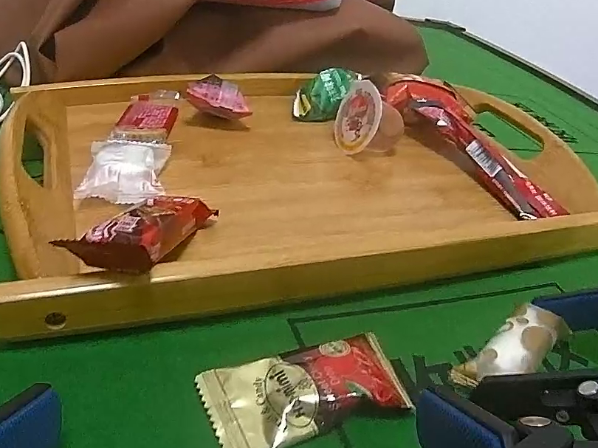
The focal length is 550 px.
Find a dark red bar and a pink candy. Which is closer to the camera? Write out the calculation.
Dark red bar: pixel (139, 232), depth ≈ 20.5 cm
Pink candy: pixel (219, 96), depth ≈ 36.6 cm
Comparison: 20.5 < 36.6
Closer to the camera: dark red bar
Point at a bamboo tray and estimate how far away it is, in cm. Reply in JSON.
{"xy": [320, 270], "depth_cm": 22.6}
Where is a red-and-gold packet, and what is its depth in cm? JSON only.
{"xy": [306, 394], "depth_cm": 18.4}
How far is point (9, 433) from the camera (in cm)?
11.1
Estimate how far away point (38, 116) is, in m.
0.32
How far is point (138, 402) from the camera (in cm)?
18.9
